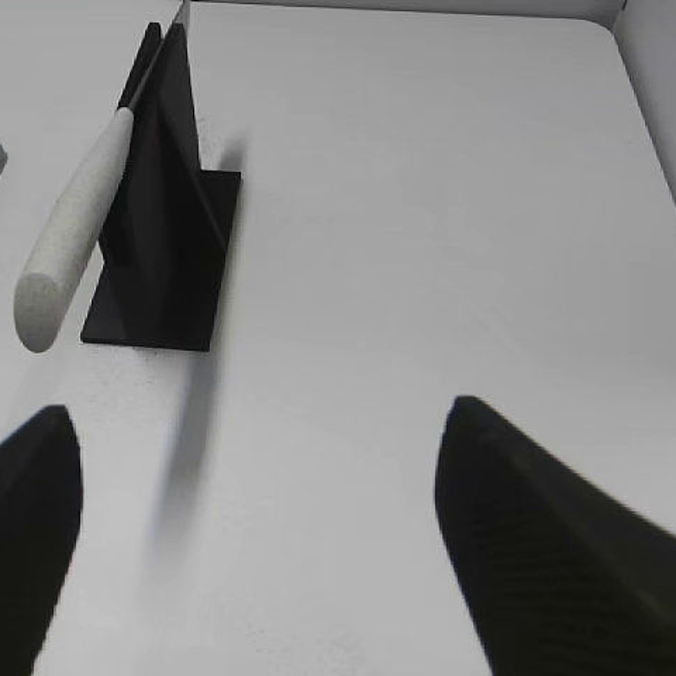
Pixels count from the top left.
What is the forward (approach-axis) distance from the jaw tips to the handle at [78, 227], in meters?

0.166

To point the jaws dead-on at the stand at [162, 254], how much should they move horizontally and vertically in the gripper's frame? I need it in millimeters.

54 to the left and 63 down

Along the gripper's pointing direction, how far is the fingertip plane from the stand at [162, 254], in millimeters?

282

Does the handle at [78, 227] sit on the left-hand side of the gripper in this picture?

Yes.

